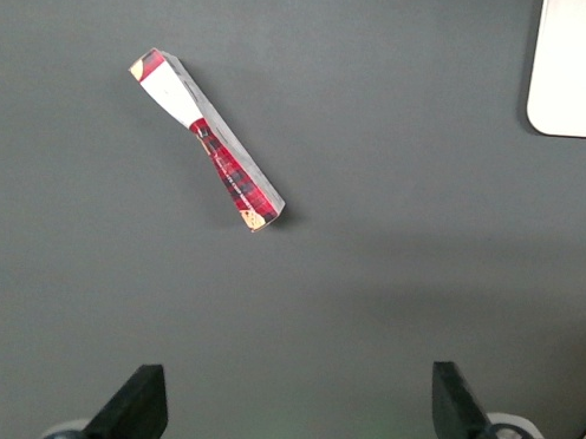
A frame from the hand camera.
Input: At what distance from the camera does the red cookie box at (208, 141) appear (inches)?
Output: about 20.9 in
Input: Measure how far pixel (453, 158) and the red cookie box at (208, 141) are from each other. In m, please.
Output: about 0.312 m
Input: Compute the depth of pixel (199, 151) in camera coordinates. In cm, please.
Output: about 62.7 cm
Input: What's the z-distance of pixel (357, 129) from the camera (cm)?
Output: about 59.5 cm
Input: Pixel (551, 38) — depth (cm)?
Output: about 53.7 cm
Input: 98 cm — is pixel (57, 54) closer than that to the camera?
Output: yes
